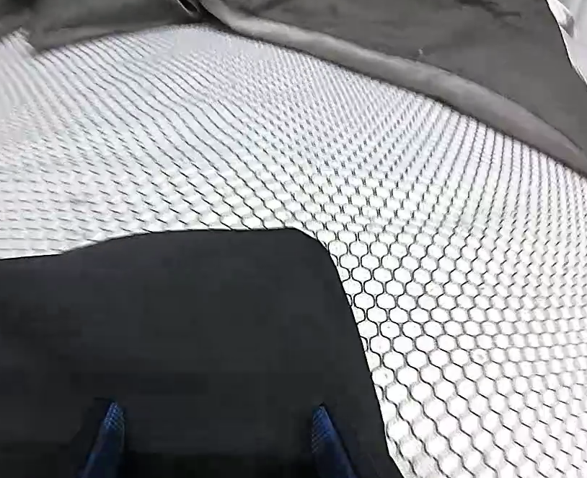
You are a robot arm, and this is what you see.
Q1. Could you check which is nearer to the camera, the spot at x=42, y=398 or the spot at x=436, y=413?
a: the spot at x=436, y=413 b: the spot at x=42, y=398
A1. b

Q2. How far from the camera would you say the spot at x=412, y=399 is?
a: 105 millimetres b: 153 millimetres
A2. b

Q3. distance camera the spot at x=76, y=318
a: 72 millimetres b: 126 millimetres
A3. b

